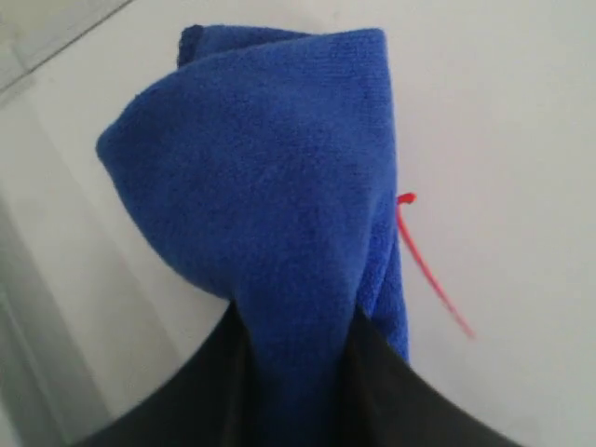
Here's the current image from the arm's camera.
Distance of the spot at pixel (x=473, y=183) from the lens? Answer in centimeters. Looks like 14.0cm.
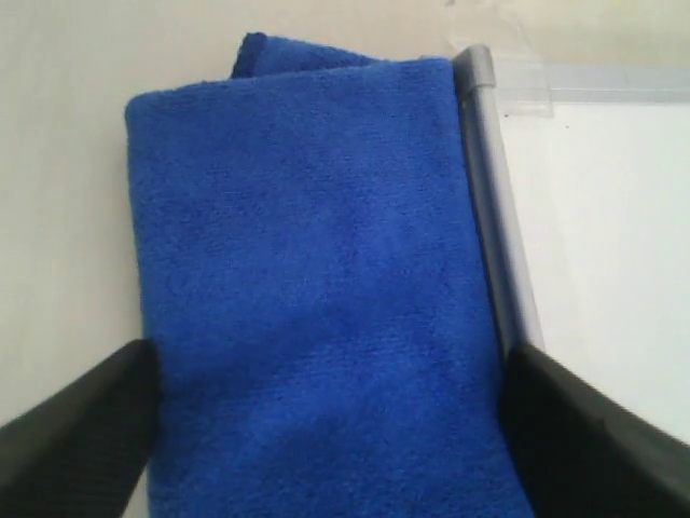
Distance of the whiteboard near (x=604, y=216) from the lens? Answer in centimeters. Looks like 17.5cm.
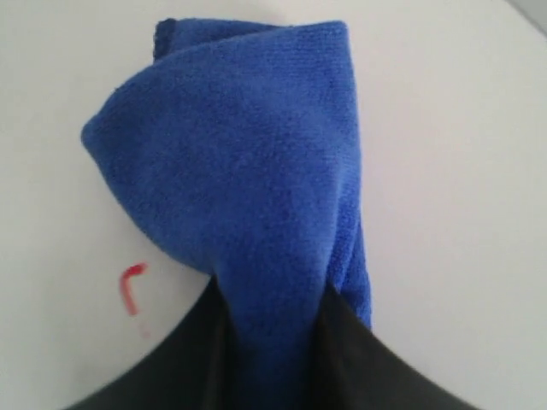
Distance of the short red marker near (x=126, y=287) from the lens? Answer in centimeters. Looks like 13.0cm.
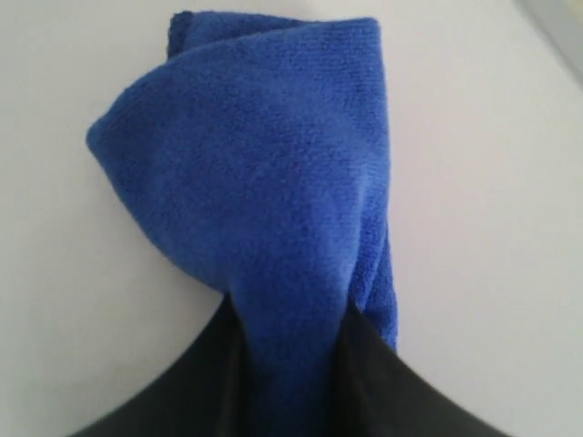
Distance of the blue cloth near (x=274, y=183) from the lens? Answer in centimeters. Looks like 9.2cm.
